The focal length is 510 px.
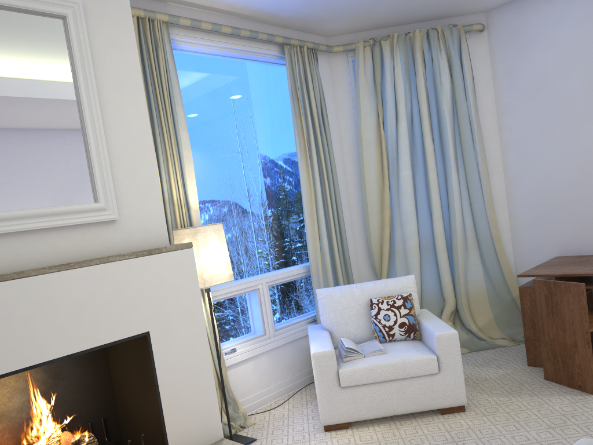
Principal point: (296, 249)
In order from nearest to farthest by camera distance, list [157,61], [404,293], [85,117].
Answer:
[85,117]
[157,61]
[404,293]

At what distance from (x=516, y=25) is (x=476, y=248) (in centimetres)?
166

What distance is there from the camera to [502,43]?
12.7 ft

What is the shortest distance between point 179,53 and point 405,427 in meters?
2.51

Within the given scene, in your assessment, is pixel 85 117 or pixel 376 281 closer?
pixel 85 117

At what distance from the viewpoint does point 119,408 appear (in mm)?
2576

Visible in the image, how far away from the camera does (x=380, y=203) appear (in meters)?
3.95

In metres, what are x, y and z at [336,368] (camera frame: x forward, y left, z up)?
(2.75, -0.22, -0.64)

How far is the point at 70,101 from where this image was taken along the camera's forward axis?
214 cm

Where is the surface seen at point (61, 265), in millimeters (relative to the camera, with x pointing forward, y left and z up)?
(1992, 915, -58)

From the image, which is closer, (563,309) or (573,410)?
(573,410)

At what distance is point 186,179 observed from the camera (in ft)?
9.47

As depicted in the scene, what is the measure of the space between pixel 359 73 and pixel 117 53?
6.81ft

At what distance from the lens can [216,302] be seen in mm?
3116

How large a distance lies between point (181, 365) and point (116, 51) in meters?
1.45

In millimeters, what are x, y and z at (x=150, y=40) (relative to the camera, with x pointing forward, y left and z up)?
(2782, 793, 1138)

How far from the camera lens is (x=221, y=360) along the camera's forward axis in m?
3.02

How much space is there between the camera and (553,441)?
233cm

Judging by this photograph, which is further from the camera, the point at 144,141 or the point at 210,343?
the point at 210,343

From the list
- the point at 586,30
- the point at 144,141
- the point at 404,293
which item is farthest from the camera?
the point at 586,30

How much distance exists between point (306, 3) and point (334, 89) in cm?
82

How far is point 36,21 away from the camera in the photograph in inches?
81.2

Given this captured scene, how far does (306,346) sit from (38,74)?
236cm
